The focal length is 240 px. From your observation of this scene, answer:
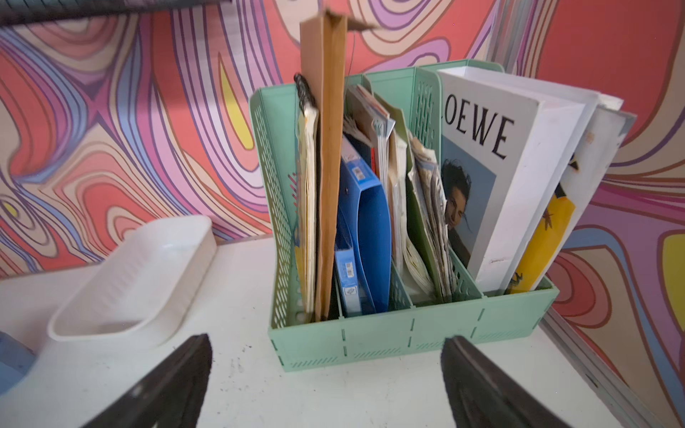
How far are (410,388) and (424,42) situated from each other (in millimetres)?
498

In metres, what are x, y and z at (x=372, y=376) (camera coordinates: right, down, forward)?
(0.052, 0.193, 0.306)

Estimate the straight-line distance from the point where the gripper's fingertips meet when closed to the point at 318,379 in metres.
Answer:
0.259

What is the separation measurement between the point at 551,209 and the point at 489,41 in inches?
13.51

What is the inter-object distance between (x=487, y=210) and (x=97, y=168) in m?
0.641

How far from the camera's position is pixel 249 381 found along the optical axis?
1.020ft

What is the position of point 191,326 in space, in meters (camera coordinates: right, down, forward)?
(-0.220, 0.165, 0.377)

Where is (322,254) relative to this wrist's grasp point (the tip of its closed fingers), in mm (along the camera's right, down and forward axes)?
(-10, -14, 141)

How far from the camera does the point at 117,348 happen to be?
0.336m

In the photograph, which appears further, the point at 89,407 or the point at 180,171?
the point at 180,171

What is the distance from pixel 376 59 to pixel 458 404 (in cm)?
46.2

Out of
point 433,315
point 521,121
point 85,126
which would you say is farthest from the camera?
point 85,126

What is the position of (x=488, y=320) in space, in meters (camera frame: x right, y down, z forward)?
(0.190, 0.120, 0.289)

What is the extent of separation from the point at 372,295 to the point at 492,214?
0.166 meters

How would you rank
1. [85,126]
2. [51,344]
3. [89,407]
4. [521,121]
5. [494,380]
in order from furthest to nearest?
[85,126]
[51,344]
[89,407]
[521,121]
[494,380]

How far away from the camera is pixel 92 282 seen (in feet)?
1.267

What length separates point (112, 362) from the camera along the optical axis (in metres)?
0.340

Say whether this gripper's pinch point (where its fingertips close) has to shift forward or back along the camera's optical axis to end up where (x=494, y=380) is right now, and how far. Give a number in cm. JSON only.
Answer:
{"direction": "back", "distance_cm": 2.4}

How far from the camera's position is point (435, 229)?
0.853ft

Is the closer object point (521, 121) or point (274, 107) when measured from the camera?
point (521, 121)

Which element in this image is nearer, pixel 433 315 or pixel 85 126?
pixel 433 315

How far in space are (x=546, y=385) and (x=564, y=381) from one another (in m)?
0.024

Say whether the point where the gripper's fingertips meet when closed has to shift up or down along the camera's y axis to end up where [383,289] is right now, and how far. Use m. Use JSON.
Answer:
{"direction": "down", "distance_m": 0.038}

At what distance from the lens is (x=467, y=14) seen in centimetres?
40.3

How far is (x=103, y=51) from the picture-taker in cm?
37.7

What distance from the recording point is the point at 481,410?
0.256 ft

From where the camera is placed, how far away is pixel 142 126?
43.2 cm
